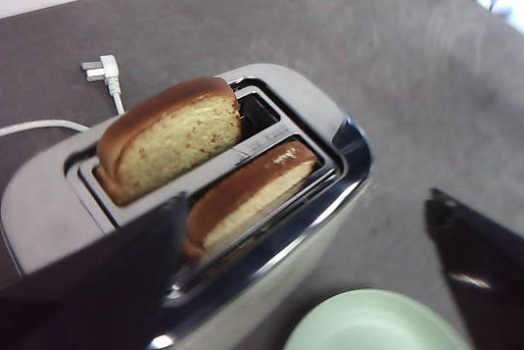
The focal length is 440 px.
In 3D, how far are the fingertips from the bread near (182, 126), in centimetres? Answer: That's about 19.8 cm.
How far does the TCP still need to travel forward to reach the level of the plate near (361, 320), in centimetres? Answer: 23.8 cm from the fingertips.
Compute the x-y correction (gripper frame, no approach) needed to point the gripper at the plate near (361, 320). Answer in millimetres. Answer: To center the plate near (361, 320) on the tool axis, the gripper moves 54 mm to the right and 283 mm down.
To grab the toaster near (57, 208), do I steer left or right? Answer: left
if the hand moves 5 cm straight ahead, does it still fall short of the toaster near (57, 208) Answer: Yes
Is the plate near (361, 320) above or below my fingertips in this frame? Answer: The plate near (361, 320) appears below the fingertips in the frame.
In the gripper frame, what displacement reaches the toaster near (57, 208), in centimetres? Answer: It's 15.6 cm to the left, 8.0 cm down and 12.5 cm forward in the gripper's frame.
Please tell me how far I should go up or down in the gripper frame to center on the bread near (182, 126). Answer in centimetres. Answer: The up/down offset of the bread near (182, 126) from the tool axis, in the gripper's frame, is 4.4 cm down.
